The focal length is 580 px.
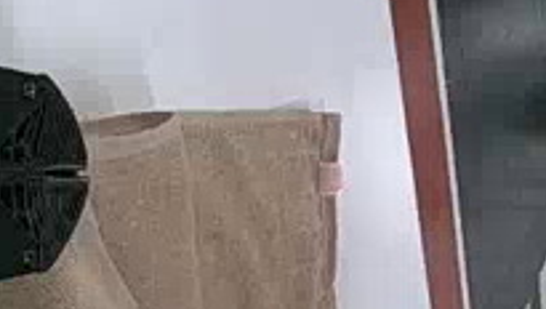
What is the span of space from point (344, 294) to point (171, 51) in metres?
0.286

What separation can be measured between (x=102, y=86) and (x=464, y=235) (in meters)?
3.309

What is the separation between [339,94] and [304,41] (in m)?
0.068

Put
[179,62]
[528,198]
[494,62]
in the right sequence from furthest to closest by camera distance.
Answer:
[528,198] > [494,62] > [179,62]

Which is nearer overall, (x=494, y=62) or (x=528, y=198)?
(x=494, y=62)

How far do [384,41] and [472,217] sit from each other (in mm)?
3132

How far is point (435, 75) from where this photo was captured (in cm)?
300.8

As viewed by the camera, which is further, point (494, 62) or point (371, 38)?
point (494, 62)

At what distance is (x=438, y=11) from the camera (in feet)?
9.974

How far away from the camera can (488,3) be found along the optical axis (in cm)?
384.6

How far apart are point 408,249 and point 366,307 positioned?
10.7 centimetres

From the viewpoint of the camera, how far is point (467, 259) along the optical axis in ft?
11.213

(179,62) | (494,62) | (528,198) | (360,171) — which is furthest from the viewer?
(528,198)

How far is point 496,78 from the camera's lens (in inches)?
155.53

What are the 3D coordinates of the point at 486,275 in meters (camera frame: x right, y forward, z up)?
(1.391, 3.717, -0.793)

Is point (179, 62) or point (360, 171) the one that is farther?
point (360, 171)

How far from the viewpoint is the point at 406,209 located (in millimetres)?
635

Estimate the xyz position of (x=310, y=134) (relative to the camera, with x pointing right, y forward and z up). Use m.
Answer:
(0.030, 0.459, 0.015)

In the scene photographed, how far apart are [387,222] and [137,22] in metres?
0.357

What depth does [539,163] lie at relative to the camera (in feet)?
16.684

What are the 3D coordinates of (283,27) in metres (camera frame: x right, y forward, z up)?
(0.009, 0.461, 0.100)

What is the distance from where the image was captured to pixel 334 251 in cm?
50.6

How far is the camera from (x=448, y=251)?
10.373 feet
